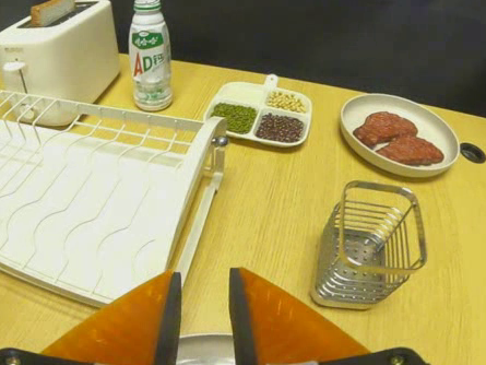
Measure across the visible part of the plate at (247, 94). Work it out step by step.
Actual size ≈ 16.4 cm
Opposite edges: (213, 96), (310, 119)
Apparent size = sqrt((310 - 213)^2 + (119 - 96)^2) = 100 px
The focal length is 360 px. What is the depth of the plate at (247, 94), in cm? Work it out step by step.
Depth = focal length * actual size / apparent size = 360 * 16.4 / 100 = 59.0 cm
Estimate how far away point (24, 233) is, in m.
0.335
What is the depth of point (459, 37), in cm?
61.3
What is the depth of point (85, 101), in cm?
53.6
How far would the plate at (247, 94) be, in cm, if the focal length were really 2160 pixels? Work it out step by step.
Depth = focal length * actual size / apparent size = 2160 * 16.4 / 100 = 354.2 cm
